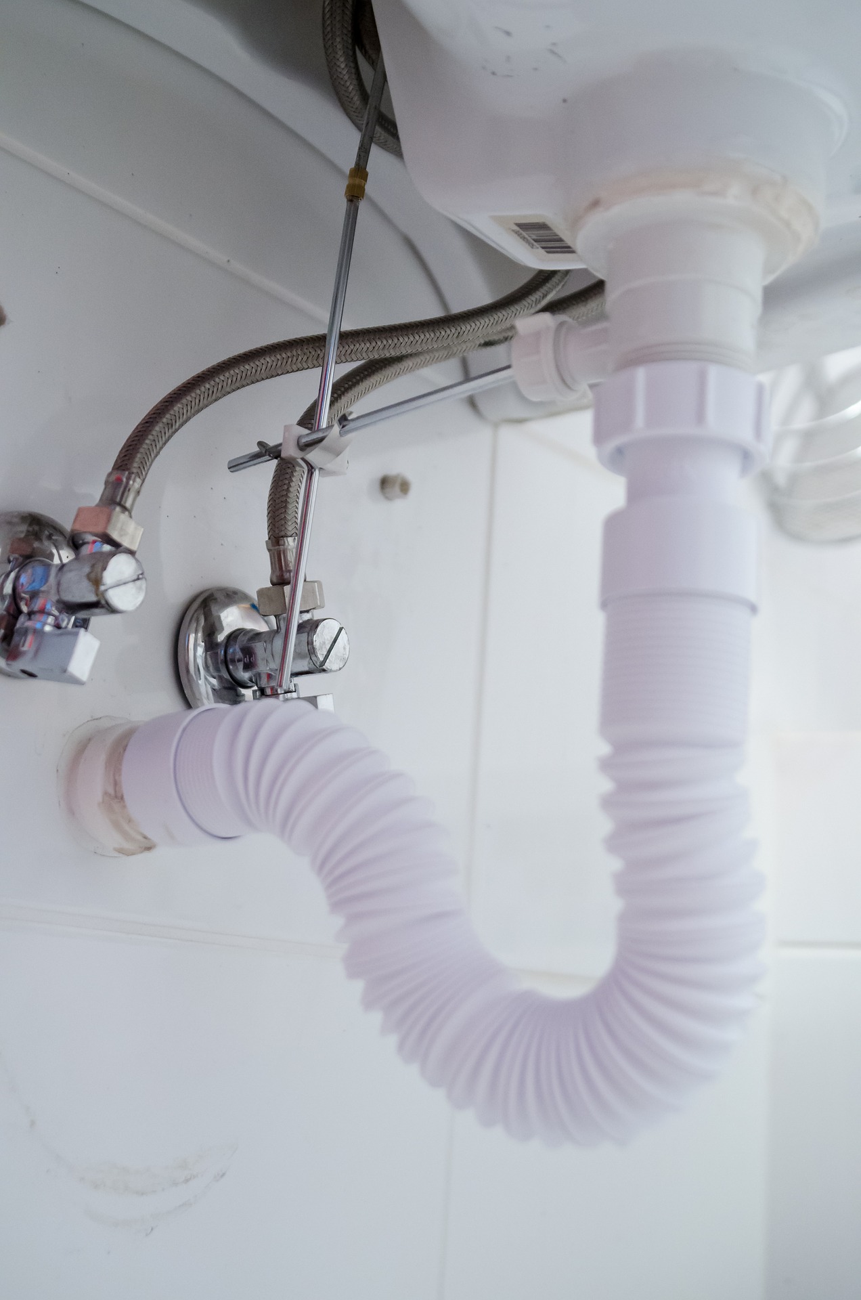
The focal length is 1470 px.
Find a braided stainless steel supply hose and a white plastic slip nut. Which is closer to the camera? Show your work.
Braided stainless steel supply hose: pixel (310, 360), depth: about 57.1 cm
White plastic slip nut: pixel (681, 408), depth: about 44.9 cm
Depths: 44.9 < 57.1
Answer: white plastic slip nut
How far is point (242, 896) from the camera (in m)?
0.607
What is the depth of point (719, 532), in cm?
44.3
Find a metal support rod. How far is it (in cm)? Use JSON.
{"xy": [328, 367], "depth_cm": 54.1}
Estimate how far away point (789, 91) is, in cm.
44.7
